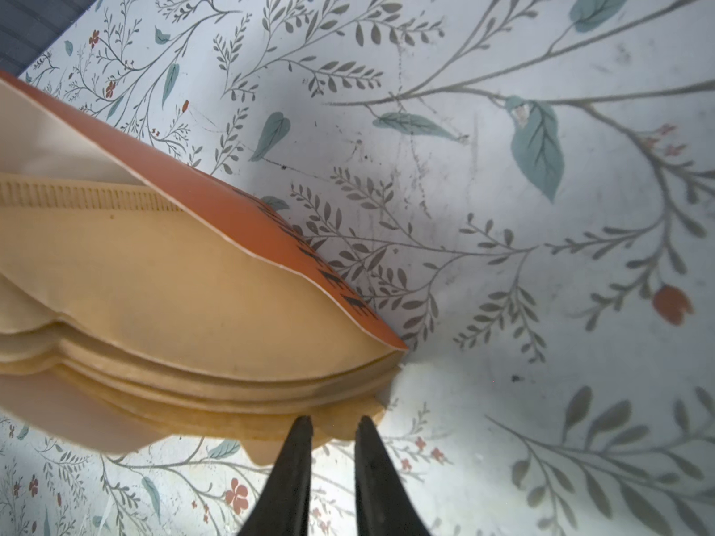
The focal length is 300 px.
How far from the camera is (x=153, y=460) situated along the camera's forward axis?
0.600 feet

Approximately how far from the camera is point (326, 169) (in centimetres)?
15.0

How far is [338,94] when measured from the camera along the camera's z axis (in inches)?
5.93

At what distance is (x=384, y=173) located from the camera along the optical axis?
0.137 meters

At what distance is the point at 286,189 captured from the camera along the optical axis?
159mm

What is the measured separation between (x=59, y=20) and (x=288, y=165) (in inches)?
17.79

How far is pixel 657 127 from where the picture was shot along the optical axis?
0.333 ft

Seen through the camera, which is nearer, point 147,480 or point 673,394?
point 673,394

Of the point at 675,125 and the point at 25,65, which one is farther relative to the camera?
the point at 25,65

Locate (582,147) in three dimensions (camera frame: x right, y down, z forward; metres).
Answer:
(0.076, -0.039, 0.109)

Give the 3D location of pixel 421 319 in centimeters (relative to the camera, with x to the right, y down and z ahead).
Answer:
(2.5, 1.9, 12.5)

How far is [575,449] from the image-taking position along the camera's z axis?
103 millimetres

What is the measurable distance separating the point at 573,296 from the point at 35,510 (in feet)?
1.357

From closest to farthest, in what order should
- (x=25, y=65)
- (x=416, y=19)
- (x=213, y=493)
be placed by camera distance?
(x=416, y=19), (x=213, y=493), (x=25, y=65)

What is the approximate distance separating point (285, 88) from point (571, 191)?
145 mm

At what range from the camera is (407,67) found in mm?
137

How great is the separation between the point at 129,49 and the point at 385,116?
10.22 inches

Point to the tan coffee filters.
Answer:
[160,296]
